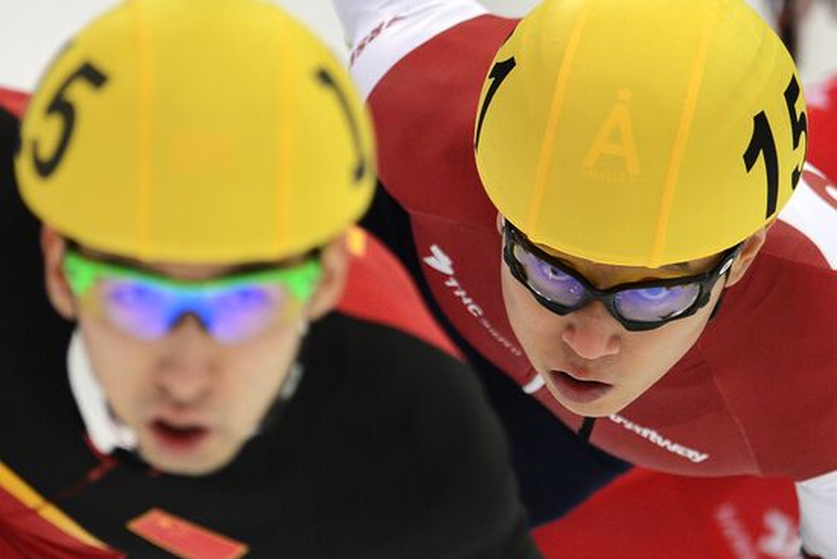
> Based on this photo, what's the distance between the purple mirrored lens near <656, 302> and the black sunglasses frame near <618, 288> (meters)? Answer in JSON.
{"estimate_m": 0.03}
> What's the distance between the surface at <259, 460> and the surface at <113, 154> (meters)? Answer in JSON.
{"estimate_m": 0.26}
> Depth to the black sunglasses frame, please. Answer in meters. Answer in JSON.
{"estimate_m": 1.33}
